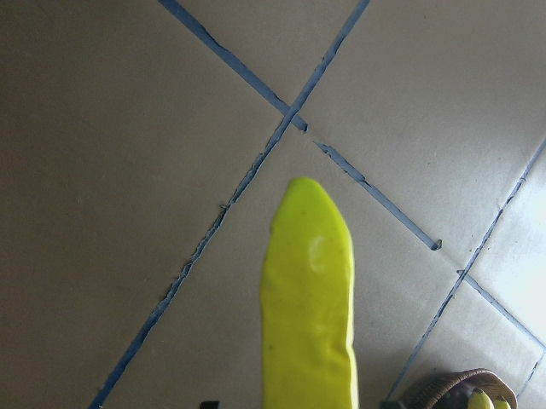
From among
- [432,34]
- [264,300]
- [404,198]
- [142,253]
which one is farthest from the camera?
[404,198]

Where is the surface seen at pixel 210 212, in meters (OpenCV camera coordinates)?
(-0.059, 0.005, 0.373)

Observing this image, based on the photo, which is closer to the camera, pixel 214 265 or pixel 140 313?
pixel 140 313

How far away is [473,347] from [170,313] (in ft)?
1.774

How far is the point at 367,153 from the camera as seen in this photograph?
0.447 meters

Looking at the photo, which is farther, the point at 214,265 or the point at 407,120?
the point at 407,120

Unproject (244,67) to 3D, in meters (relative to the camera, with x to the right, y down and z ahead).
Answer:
(-0.026, -0.124, 0.353)

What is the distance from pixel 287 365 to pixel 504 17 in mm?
552

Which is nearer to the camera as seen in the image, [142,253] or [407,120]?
[142,253]

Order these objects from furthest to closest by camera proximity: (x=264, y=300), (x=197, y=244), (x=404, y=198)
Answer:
(x=404, y=198), (x=197, y=244), (x=264, y=300)

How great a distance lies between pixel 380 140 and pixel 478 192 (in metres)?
0.213

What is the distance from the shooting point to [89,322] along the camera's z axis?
344 mm

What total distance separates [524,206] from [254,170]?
0.487 meters

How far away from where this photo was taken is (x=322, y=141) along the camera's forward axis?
1.356 ft

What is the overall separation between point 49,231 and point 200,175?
129mm

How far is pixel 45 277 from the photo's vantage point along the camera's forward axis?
0.318 meters

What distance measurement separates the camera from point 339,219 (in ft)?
0.478

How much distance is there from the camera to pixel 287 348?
5.16 inches

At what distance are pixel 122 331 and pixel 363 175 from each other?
0.974ft

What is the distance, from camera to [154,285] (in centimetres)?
36.5

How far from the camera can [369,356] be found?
21.28 inches

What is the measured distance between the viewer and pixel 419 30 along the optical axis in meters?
0.438

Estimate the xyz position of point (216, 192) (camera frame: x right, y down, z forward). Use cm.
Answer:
(-5.3, -1.3, 37.1)
